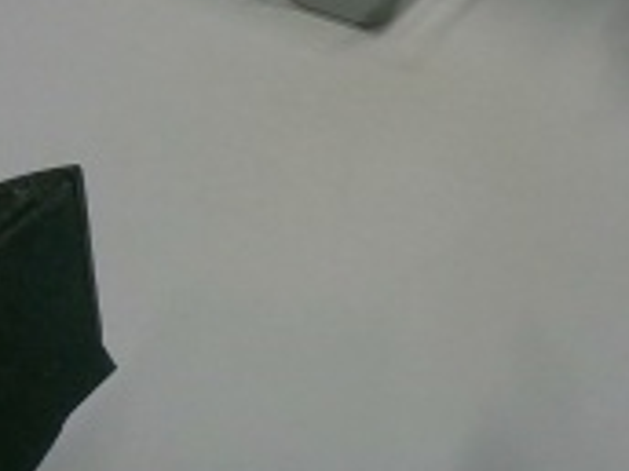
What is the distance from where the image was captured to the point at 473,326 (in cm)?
23.5

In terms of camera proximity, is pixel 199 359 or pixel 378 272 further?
pixel 378 272

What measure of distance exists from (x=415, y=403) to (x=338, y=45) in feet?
0.60

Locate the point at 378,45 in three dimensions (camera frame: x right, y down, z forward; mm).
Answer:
(29, -85, 347)

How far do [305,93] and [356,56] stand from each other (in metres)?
0.04

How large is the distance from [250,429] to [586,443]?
0.289 feet

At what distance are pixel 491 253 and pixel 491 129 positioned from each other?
0.230ft

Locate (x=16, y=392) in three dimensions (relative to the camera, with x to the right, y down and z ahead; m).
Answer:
(-0.028, 0.015, 0.080)

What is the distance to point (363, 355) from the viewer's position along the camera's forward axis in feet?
0.74

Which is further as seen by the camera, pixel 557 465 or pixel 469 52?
pixel 469 52

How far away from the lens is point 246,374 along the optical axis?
0.22 m

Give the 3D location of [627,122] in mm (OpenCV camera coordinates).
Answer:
(130, -47, 315)

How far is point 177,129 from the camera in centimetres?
29.5

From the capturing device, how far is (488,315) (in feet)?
0.78

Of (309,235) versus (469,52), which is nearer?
(309,235)

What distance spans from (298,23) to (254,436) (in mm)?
209

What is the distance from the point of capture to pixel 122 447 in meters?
0.20

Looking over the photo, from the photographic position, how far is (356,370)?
0.728ft

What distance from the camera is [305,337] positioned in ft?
0.75

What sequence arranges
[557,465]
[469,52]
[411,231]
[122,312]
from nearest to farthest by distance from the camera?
[557,465] → [122,312] → [411,231] → [469,52]

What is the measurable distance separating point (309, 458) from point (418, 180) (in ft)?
0.38

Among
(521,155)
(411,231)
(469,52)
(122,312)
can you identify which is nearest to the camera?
(122,312)

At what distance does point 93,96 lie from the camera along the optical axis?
307 millimetres
